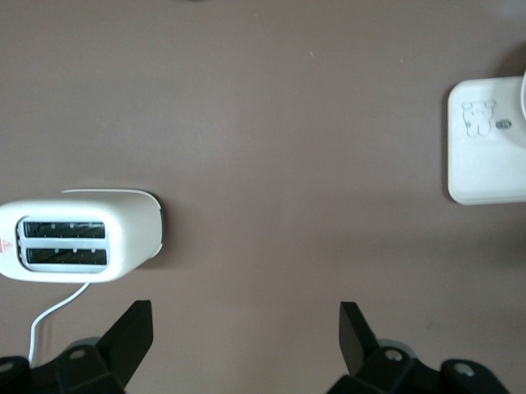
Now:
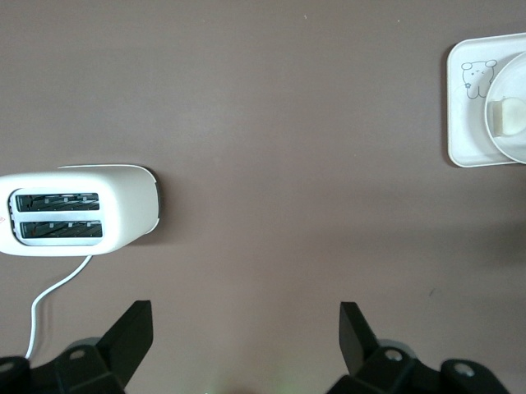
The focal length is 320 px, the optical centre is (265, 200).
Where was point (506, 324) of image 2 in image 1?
[506, 360]
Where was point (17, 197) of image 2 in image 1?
[25, 223]
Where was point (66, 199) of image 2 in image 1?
[72, 225]
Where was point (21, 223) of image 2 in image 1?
[28, 249]
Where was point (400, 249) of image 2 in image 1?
[400, 281]
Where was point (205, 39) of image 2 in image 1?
[213, 72]
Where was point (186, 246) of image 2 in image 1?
[187, 272]
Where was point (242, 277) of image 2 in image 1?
[241, 304]
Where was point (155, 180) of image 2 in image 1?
[160, 206]
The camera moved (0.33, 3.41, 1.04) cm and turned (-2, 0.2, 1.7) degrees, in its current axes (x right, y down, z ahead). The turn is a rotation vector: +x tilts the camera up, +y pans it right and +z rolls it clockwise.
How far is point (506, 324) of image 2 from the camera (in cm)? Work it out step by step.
Match in image 1: (506, 360)
Lens distortion: small
Without the rotation = (506, 360) rotated by (2, -0.2, -1.7) degrees = (505, 339)
Parallax in y = 339 - 324 = 15 px
Pixels from centre = 339 - 200 = 139 px
Depth = (focal length * move down - pixels from centre * move ahead) / parallax = (320 * 3.41 - 139 * 1.04) / 15 = (1091.2 - 144.56) / 15 = 946.64 / 15 = 63.1 cm
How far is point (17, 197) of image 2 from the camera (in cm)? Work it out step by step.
Match in image 1: (25, 223)
Lens distortion: small
Without the rotation = (25, 223) rotated by (2, -0.2, -1.7) degrees = (24, 219)
Parallax in y = 219 - 197 = 22 px
Pixels from centre = 219 - 200 = 19 px
Depth = (focal length * move down - pixels from centre * move ahead) / parallax = (320 * 3.41 - 19 * 1.04) / 22 = (1091.2 - 19.76) / 22 = 1071.44 / 22 = 48.7 cm
